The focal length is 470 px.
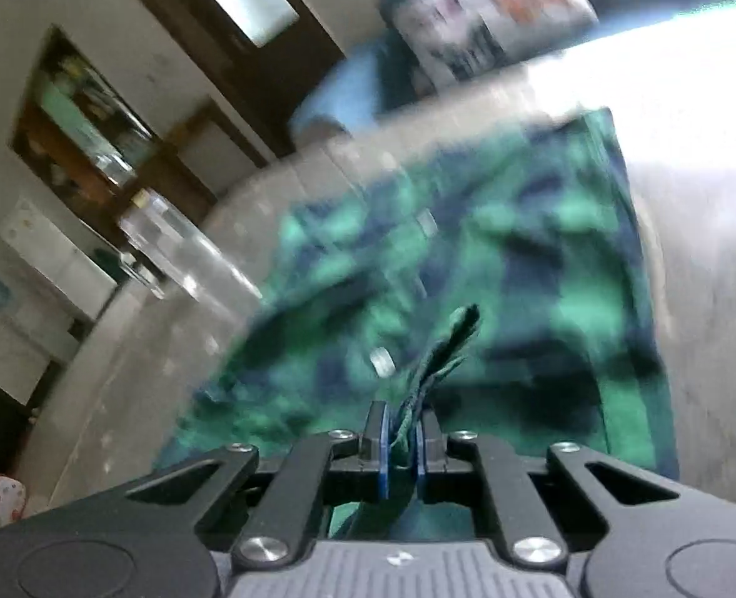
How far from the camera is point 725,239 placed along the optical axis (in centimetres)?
19.7

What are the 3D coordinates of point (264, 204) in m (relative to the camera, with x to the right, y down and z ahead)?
(-0.157, -0.142, 0.677)

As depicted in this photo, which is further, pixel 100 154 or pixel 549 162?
pixel 100 154

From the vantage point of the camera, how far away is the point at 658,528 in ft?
0.170

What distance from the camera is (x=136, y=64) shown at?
2523 mm

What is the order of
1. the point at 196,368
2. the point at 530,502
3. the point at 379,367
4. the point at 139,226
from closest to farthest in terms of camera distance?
the point at 530,502 < the point at 379,367 < the point at 196,368 < the point at 139,226

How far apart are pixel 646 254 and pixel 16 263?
510.6 centimetres

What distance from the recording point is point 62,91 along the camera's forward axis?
9.564ft

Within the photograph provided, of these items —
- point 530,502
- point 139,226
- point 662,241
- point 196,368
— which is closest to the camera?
point 530,502

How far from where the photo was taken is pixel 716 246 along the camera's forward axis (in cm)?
20.0

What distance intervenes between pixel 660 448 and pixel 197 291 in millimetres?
585

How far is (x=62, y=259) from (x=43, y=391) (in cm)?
138.4

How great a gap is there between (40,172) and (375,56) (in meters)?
4.385

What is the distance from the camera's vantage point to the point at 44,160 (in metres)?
3.866

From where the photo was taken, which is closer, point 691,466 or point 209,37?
point 691,466

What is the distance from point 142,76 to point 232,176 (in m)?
0.983

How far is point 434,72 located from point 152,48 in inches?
79.23

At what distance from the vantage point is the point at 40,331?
154.34 inches

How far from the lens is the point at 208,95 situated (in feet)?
8.425

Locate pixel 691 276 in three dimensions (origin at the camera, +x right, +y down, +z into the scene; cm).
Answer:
(16.8, -1.2, 20.0)

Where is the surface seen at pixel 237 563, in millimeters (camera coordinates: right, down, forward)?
(-18, 35, 53)

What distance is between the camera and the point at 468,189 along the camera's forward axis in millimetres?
372
